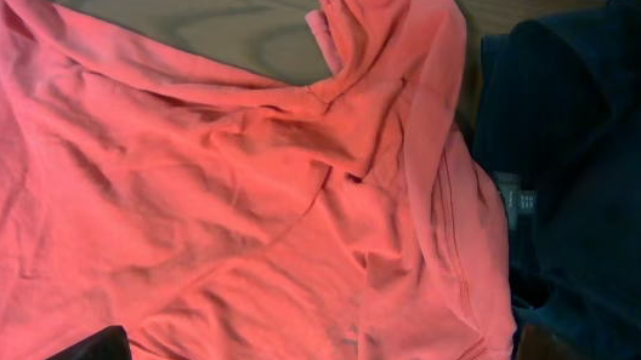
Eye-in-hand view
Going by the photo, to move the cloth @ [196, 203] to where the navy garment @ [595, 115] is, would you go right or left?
right
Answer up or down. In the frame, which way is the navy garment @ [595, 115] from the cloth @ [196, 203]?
up
